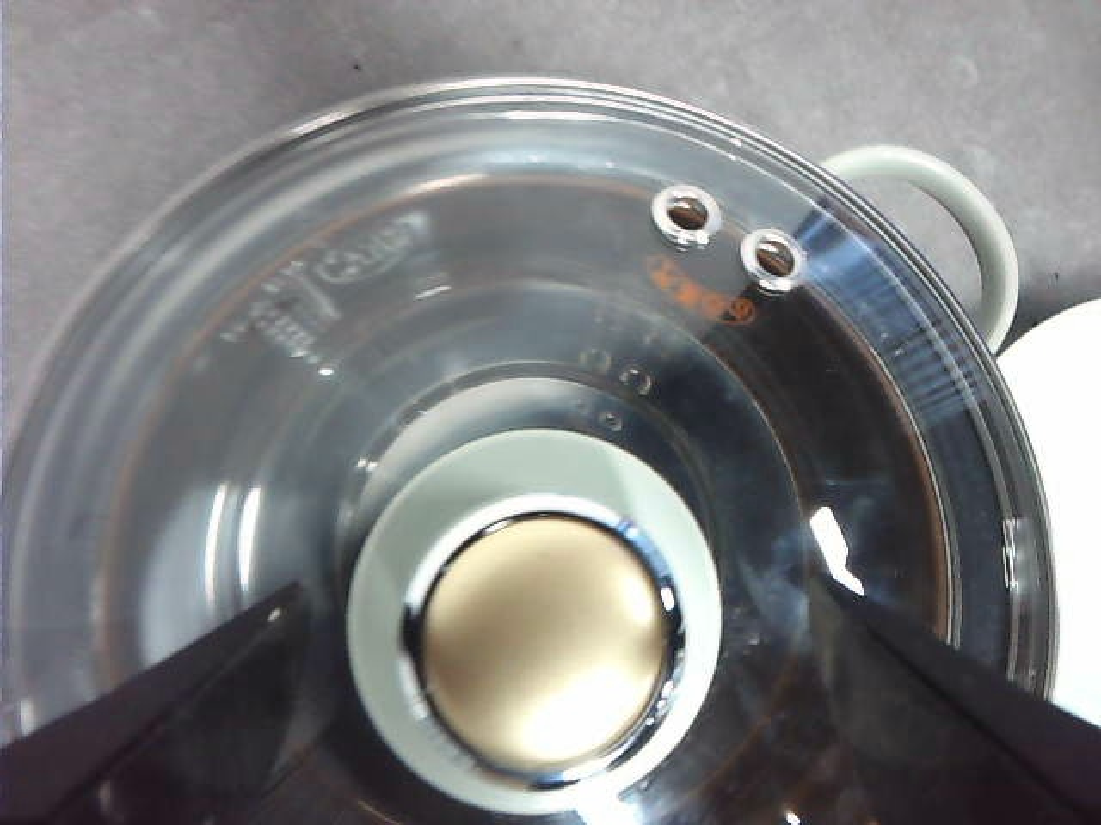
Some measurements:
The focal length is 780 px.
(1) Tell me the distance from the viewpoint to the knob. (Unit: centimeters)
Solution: 12.4 centimetres
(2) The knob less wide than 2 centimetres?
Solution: No
